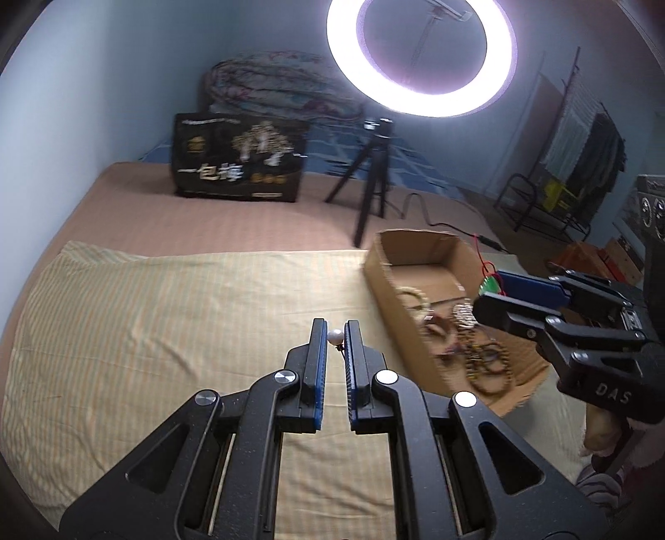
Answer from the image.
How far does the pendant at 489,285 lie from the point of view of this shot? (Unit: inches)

5.3 in

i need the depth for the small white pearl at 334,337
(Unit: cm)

10.9 cm

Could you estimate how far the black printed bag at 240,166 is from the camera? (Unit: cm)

37.9 cm

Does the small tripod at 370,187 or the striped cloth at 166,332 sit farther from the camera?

the small tripod

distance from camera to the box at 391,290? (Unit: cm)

26.5 cm

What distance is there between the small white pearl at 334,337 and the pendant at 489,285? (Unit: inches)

3.9 in

